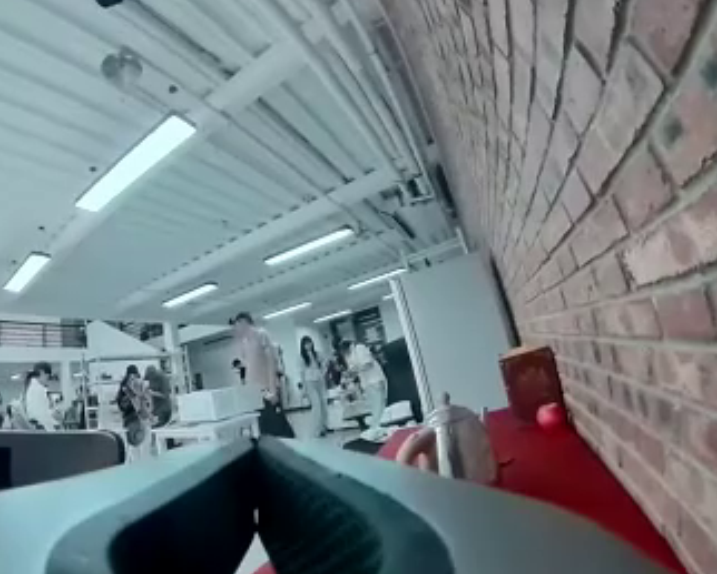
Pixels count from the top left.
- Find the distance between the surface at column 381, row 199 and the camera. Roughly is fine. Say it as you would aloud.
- four hundred seven centimetres
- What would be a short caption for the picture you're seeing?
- Gripper view of a busy indoor workspace
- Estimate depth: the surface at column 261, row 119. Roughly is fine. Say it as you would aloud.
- two hundred twenty-eight centimetres
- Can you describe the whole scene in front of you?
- I'm looking at a tilted view of a large workshop-like room with a white ceiling, exposed pipes and long bright lights. On the right, a red-covered surface runs along a brick wall and holds a metallic kettle-like pot, a brown box-like object and a small round red item. Several people are standing in the background near tables and shelves, and my gripper fills the bottom of the view.
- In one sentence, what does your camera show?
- It shows a gripper in front of a red surface with a shiny kettle-like pot beside a brick wall, with people standing in a large, brightly lit room behind.
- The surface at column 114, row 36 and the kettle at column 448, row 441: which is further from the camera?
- the surface at column 114, row 36
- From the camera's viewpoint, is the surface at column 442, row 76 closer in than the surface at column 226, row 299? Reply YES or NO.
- YES
